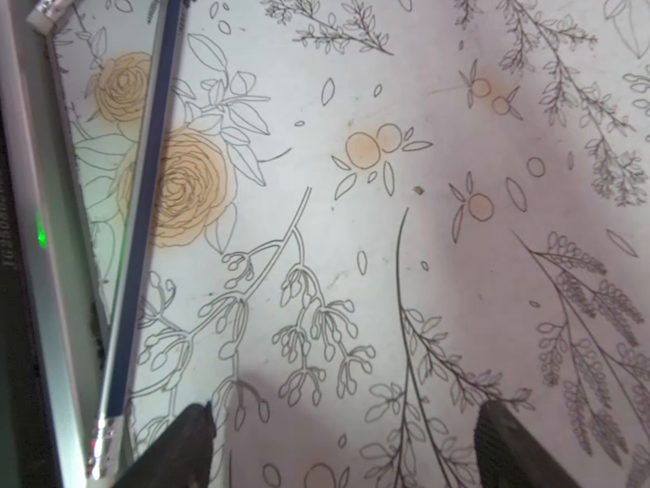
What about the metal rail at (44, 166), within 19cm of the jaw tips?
Yep.

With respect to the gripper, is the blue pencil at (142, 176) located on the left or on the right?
Left.

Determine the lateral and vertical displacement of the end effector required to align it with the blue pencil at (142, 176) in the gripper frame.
Left: 6.8cm; up: 4.2cm.

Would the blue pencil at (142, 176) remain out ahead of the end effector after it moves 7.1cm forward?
Nope.

